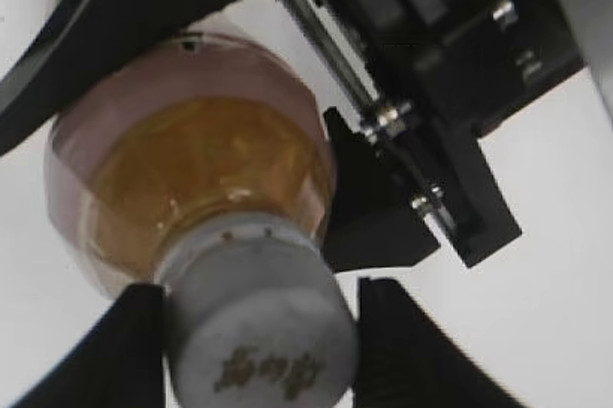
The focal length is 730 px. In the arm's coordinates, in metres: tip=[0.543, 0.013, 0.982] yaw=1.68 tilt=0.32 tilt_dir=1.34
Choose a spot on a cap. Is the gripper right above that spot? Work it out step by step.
Cap: at (266, 357)
Where the gripper would land: (264, 340)
Gap right in the picture ≈ -0.003 m
Gap up in the picture ≈ 0.007 m, after correcting for the viewing angle (in raw pixels, the point is below the landing spot)
Picture right, in the arm's axes = (cos(yaw), sin(yaw)) = (cos(1.68), sin(1.68)) = (-0.109, 0.994)
Picture up, in the arm's axes = (-sin(yaw), cos(yaw)) = (-0.994, -0.109)
Move = gap right · picture right + gap up · picture up = -0.003 · (-0.109, 0.994) + 0.007 · (-0.994, -0.109) = (-0.007, -0.004) m
Goal = tip + move = (0.543, 0.013) + (-0.007, -0.004) = (0.536, 0.009) m
Length of the move = √((-0.007)² + (-0.004)²) = 0.008 m
Lined up (within 0.02 m)? 0.008 < 0.02, so yes
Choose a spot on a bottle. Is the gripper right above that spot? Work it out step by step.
Bottle: at (195, 177)
Where the gripper would land: (264, 340)
Gap right in the picture ≈ -0.004 m
Gap up in the picture ≈ 0.018 m
Picture right, in the arm's axes = (cos(yaw), sin(yaw)) = (cos(1.68), sin(1.68)) = (-0.109, 0.994)
Picture up, in the arm's axes = (-sin(yaw), cos(yaw)) = (-0.994, -0.109)
Move = gap right · picture right + gap up · picture up = -0.004 · (-0.109, 0.994) + 0.018 · (-0.994, -0.109) = (-0.017, -0.006) m
Goal = tip + move = (0.543, 0.013) + (-0.017, -0.006) = (0.526, 0.007) m
Length of the move = √((-0.017)² + (-0.006)²) = 0.018 m
Lined up (within 0.02 m)? 0.018 < 0.02, so yes
